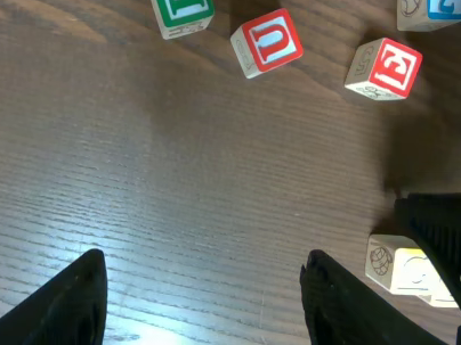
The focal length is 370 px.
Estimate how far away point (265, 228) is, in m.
0.25
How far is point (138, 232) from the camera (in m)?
0.24
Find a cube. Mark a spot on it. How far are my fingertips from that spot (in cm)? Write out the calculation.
Where the fingertips would meet: pixel (198, 271), depth ≈ 9.5 cm
Cube: pixel (386, 64), depth ≈ 22.7 cm
Ahead = object depth - fingertip depth = 22.7 - 9.5 = 13.2 cm
Right of the fingertips ≈ 11.4 cm
Down from the fingertips ≈ -8.1 cm
Total distance = √(ahead² + right² + down²) = √(13.2² + 11.4² + (-8.1)²) = 19.2 cm
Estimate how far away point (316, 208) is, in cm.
25.7
